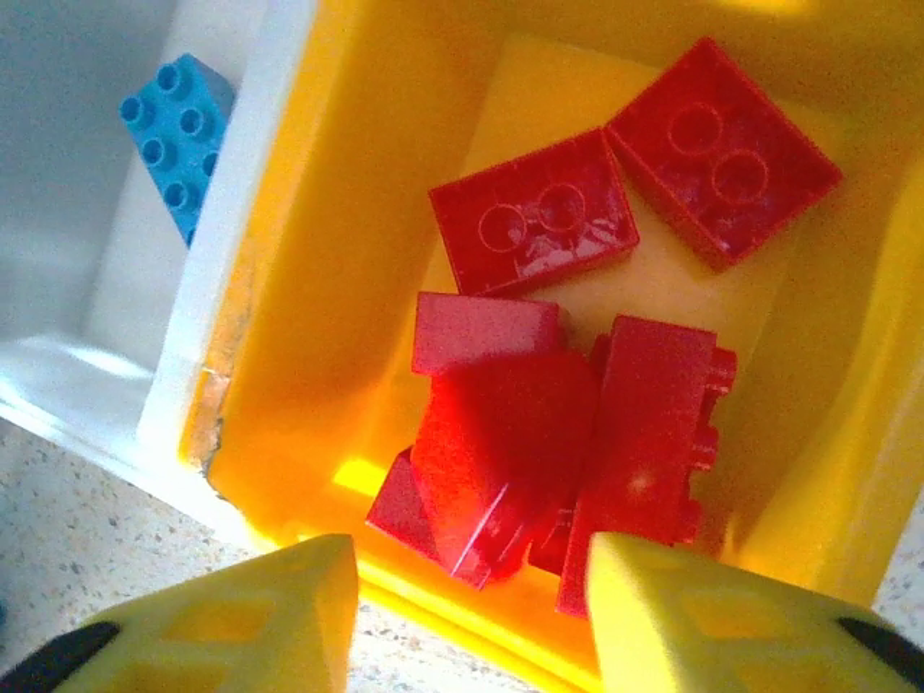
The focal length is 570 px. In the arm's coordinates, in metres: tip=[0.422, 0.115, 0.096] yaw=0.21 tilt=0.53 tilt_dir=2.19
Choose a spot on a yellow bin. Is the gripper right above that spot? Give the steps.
Yellow bin: pixel (347, 217)
Spot straight below the gripper: (492, 531)
Offset right in the picture ~ -0.032 m
Offset up in the picture ~ 0.065 m
Picture right, in the arm's axes = (cos(yaw), sin(yaw)) = (cos(0.21), sin(0.21)) = (0.978, 0.208)
Picture up, in the arm's axes = (-sin(yaw), cos(yaw)) = (-0.208, 0.978)
Move = offset right * picture right + offset up * picture up = -0.032 * (0.978, 0.208) + 0.065 * (-0.208, 0.978) = (-0.045, 0.057) m
New position = tip + move = (0.422, 0.115) + (-0.045, 0.057) = (0.377, 0.172) m
Distance to move = sqrt((-0.045)**2 + 0.057**2) = 0.073 m
Lined up (within 0.02 m)? 0.073 >= 0.02, so no
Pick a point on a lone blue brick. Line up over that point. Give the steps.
Lone blue brick: pixel (176, 124)
Spot straight below the gripper: (492, 531)
Offset right in the picture ~ -0.107 m
Offset up in the picture ~ 0.109 m
Picture right, in the arm's axes = (cos(yaw), sin(yaw)) = (cos(0.21), sin(0.21)) = (0.978, 0.208)
Picture up, in the arm's axes = (-sin(yaw), cos(yaw)) = (-0.208, 0.978)
Move = offset right * picture right + offset up * picture up = -0.107 * (0.978, 0.208) + 0.109 * (-0.208, 0.978) = (-0.127, 0.084) m
New position = tip + move = (0.422, 0.115) + (-0.127, 0.084) = (0.295, 0.199) m
Distance to move = sqrt((-0.127)**2 + 0.084**2) = 0.152 m
Lined up before the move (within 0.02 m)? 0.152 >= 0.02, so no
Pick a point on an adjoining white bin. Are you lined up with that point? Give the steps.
Adjoining white bin: pixel (72, 260)
Spot straight below the gripper: (492, 531)
Offset right in the picture ~ -0.157 m
Offset up in the picture ~ 0.070 m
Picture right, in the arm's axes = (cos(yaw), sin(yaw)) = (cos(0.21), sin(0.21)) = (0.978, 0.208)
Picture up, in the arm's axes = (-sin(yaw), cos(yaw)) = (-0.208, 0.978)
Move = offset right * picture right + offset up * picture up = -0.157 * (0.978, 0.208) + 0.070 * (-0.208, 0.978) = (-0.168, 0.036) m
New position = tip + move = (0.422, 0.115) + (-0.168, 0.036) = (0.254, 0.151) m
Distance to move = sqrt((-0.168)**2 + 0.036**2) = 0.172 m
Lined up (within 0.02 m)? 0.172 >= 0.02, so no
